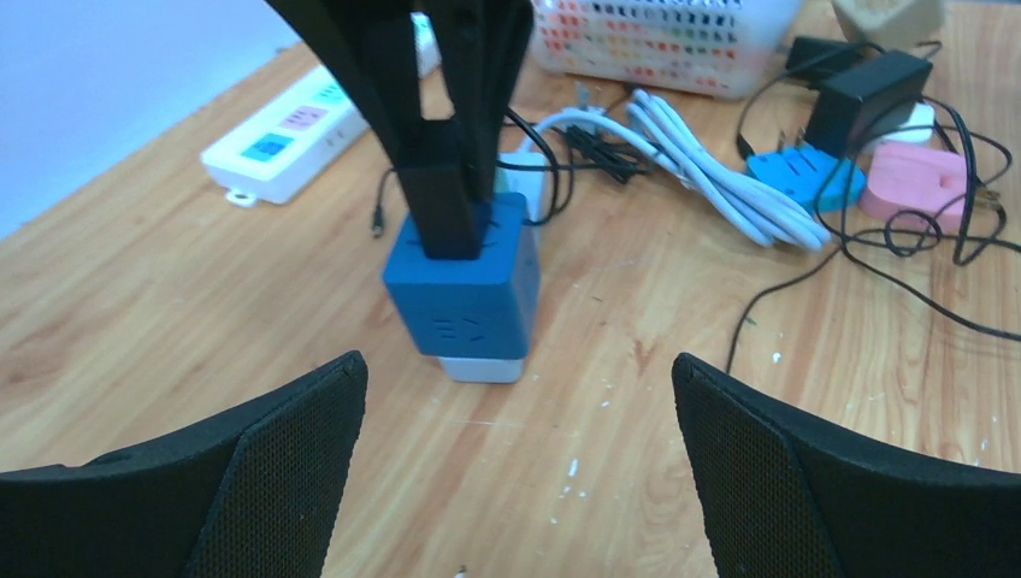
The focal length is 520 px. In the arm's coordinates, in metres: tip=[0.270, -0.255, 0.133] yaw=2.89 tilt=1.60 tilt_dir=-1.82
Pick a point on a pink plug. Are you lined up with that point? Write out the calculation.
Pink plug: at (916, 181)
Where the gripper would land, going straight down: (555, 510)
Offset right in the image ≈ 0.237 m
Offset up in the image ≈ 0.192 m
Image right, in the arm's axes = (cos(yaw), sin(yaw)) = (cos(2.89), sin(2.89)) = (-0.969, 0.249)
Image up, in the arm's axes = (-sin(yaw), cos(yaw)) = (-0.249, -0.969)
Move = offset right × image right + offset up × image up = 0.237 × (-0.969, 0.249) + 0.192 × (-0.249, -0.969) = (-0.277, -0.127) m
Target = tip + move = (0.270, -0.255) + (-0.277, -0.127) = (-0.007, -0.382) m
Length of the move = √((-0.277)² + (-0.127)²) = 0.305 m
Lined up (within 0.02 m)? 0.305 ≥ 0.02, so no
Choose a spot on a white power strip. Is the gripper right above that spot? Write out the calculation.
White power strip: at (275, 153)
Where the gripper would land, going straight down: (555, 510)
Offset right in the image ≈ -0.209 m
Offset up in the image ≈ 0.258 m
Image right, in the arm's axes = (cos(yaw), sin(yaw)) = (cos(2.89), sin(2.89)) = (-0.969, 0.249)
Image up, in the arm's axes = (-sin(yaw), cos(yaw)) = (-0.249, -0.969)
Move = offset right × image right + offset up × image up = -0.209 × (-0.969, 0.249) + 0.258 × (-0.249, -0.969) = (0.138, -0.302) m
Target = tip + move = (0.270, -0.255) + (0.138, -0.302) = (0.408, -0.557) m
Length of the move = √(0.138² + (-0.302)²) = 0.332 m
Lined up (within 0.02 m)? 0.332 ≥ 0.02, so no
